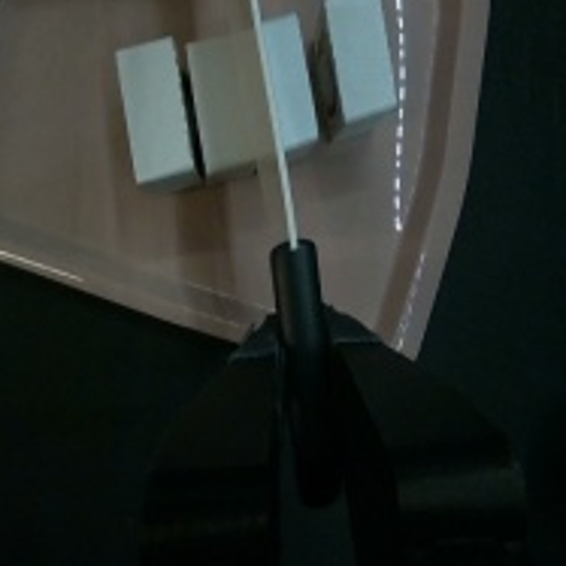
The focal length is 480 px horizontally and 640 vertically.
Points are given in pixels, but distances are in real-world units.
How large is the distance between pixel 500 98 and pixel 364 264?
0.100m

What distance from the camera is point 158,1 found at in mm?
226

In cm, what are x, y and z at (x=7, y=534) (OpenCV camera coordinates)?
(-13.0, 8.9, 22.2)

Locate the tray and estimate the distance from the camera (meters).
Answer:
[80,207], 0.224 meters

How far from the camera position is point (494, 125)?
0.246m

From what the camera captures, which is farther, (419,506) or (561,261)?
(561,261)

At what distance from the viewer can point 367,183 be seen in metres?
0.234

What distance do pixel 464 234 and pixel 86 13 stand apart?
203 mm

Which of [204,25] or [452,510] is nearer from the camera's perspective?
[452,510]

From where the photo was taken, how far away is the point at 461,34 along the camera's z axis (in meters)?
0.231

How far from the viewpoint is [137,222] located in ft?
0.741

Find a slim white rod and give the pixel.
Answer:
[270, 107]

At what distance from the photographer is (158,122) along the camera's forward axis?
0.624 ft

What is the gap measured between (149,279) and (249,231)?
0.164 ft

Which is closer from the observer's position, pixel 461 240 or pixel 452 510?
pixel 452 510

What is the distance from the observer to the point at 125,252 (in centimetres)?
22.5

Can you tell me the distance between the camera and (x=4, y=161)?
221 millimetres

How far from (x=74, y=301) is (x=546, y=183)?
244 millimetres

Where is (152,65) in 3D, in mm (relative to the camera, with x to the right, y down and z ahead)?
(-52, -66, 190)
